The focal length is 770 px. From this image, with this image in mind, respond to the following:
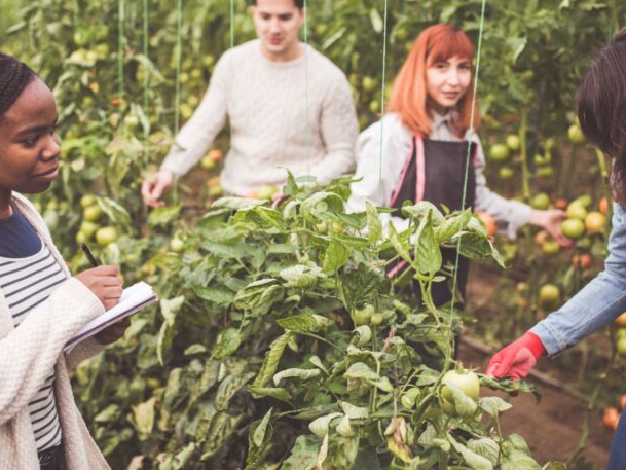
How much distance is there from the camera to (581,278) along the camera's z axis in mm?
2355

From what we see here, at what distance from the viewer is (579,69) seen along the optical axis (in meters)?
2.26

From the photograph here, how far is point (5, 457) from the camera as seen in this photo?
1.03 m

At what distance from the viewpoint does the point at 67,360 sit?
1261 millimetres

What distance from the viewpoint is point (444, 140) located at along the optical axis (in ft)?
6.76

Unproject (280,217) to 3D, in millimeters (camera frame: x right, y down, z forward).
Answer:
(-59, -31, 1372)

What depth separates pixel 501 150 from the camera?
2.59 meters

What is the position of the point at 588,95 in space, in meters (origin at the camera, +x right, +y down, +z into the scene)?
(0.43, -0.22, 1.21)

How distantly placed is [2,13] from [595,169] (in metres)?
5.88

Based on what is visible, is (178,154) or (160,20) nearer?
(178,154)

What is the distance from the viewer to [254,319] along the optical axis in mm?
1461

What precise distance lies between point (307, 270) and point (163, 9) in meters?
2.44

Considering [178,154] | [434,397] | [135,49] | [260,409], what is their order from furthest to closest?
[135,49] → [178,154] → [260,409] → [434,397]

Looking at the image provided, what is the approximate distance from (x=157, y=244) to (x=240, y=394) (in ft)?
2.17

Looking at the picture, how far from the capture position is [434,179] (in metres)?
2.02

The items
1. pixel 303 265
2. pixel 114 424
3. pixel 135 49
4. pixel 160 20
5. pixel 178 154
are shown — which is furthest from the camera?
pixel 160 20

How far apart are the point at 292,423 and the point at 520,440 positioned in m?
0.54

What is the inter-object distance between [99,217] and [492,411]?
5.49ft

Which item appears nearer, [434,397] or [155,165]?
[434,397]

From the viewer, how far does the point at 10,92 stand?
1.05 m

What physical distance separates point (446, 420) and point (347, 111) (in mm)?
1446

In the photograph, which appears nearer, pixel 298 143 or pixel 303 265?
pixel 303 265

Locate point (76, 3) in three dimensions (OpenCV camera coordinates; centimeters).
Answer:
(-79, -77, 257)
